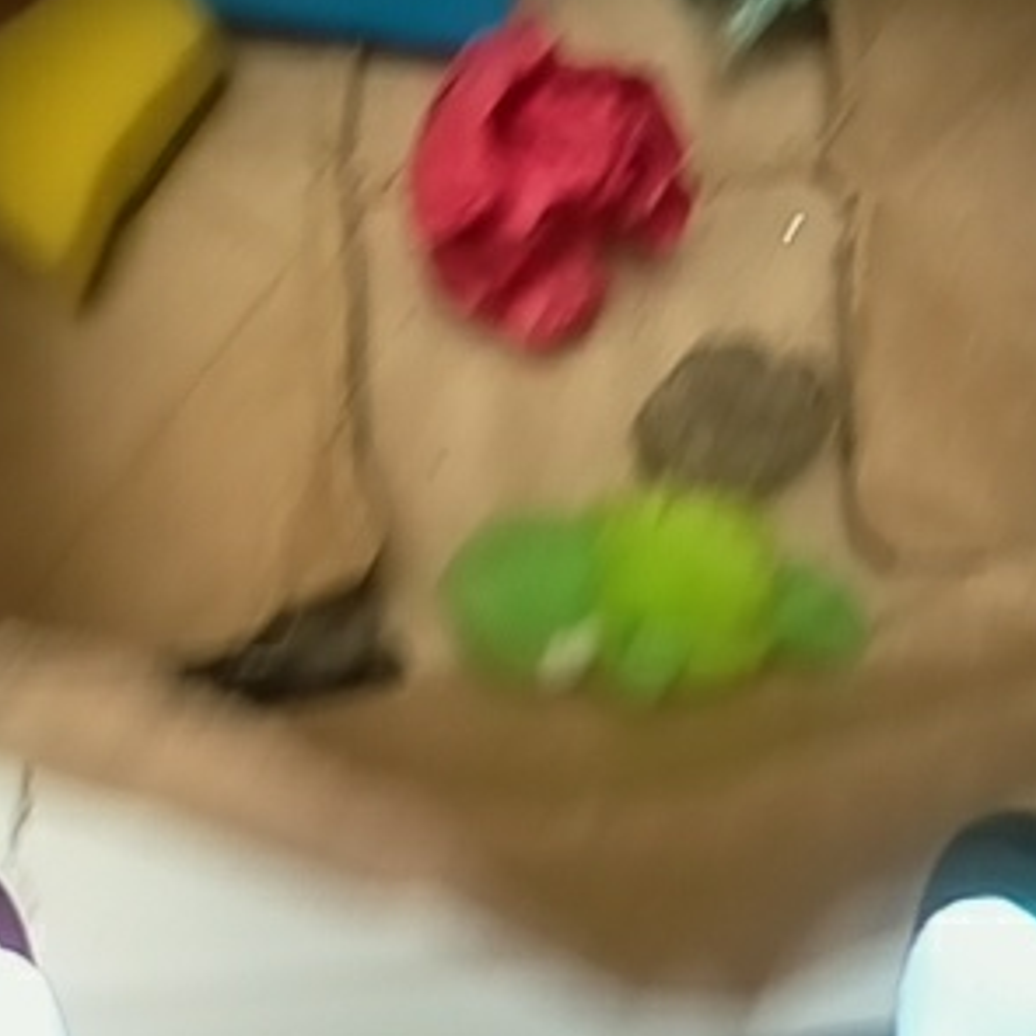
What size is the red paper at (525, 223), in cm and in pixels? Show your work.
Real span ≈ 5.2 cm
Opposite edges: (472, 320), (615, 63)
Span in pixels = √((615 - 472)² + (320 - 63)²) = 294 px
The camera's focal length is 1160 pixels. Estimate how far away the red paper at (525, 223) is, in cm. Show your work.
Depth = focal length × real span / span in pixels = 1160 × 5.2 / 294 = 20.5 cm
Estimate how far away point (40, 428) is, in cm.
23.9
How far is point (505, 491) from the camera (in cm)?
23.6
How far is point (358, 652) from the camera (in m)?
0.23
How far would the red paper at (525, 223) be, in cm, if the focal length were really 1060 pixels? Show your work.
Depth = focal length × real span / span in pixels = 1060 × 5.2 / 294 = 18.7 cm
